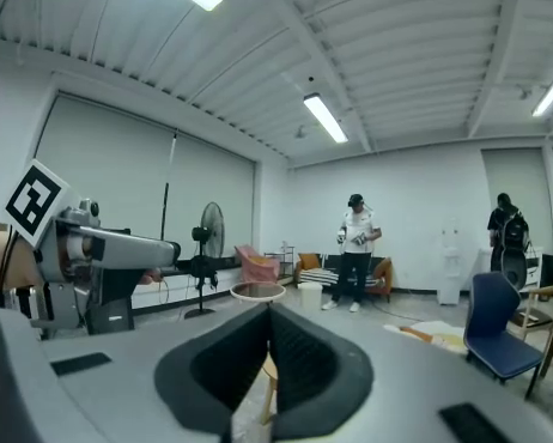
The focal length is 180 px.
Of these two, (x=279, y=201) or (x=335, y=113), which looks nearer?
(x=335, y=113)

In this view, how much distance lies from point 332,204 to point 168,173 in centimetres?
319.2

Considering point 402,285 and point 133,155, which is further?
point 402,285

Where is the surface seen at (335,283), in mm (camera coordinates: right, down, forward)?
(1025, 1072, 2982)

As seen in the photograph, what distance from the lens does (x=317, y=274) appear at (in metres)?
3.233

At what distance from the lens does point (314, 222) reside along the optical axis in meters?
4.026

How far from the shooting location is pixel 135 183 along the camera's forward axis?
201.5 cm

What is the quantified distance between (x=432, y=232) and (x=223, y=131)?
13.517 ft

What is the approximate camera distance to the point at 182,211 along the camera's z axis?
8.446 ft

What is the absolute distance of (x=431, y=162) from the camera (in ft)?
8.839

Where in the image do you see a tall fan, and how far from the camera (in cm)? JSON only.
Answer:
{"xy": [207, 226], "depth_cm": 212.4}

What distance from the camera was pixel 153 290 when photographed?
2.021m

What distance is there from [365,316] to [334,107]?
3.001 m

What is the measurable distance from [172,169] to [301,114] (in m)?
2.159

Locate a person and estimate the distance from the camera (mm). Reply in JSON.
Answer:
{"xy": [356, 253], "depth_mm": 2324}

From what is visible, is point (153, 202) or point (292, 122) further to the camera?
point (292, 122)

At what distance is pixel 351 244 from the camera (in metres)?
2.332

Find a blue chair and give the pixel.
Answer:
(496, 339)

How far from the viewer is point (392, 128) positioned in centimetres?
269.3

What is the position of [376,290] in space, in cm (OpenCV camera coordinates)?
(157.5, 109.6, 257.0)
